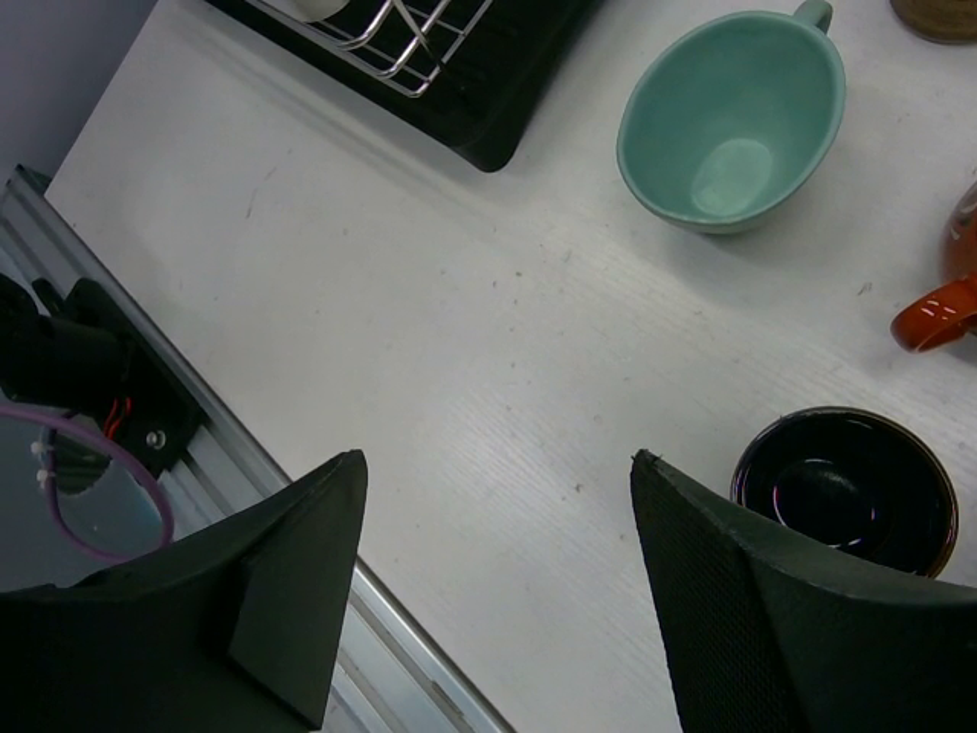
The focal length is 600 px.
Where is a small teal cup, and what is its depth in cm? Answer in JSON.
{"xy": [730, 122], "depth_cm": 28.8}
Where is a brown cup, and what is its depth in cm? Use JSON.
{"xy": [941, 316], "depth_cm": 20.5}
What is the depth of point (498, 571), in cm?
31.1
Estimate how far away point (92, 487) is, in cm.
44.6
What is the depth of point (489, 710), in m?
0.30
